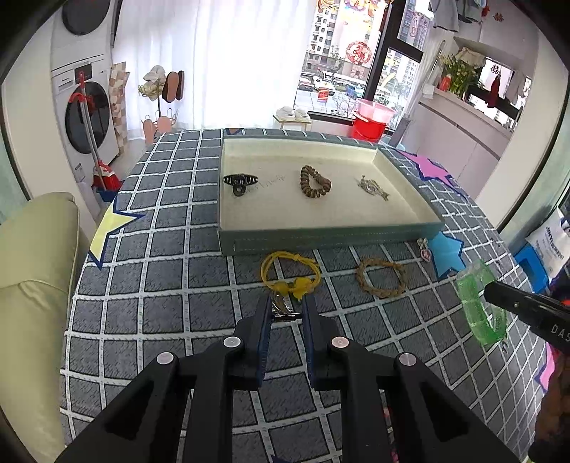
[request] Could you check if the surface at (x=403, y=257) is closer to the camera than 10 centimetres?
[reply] No
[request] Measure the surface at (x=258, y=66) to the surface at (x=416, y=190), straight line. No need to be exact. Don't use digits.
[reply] One hundred sixty-seven centimetres
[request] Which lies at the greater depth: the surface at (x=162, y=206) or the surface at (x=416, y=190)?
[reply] The surface at (x=416, y=190)
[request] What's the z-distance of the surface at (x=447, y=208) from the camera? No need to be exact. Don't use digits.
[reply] Thirty-four centimetres
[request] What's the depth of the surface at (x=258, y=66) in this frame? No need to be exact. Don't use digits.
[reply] One hundred twenty-eight centimetres
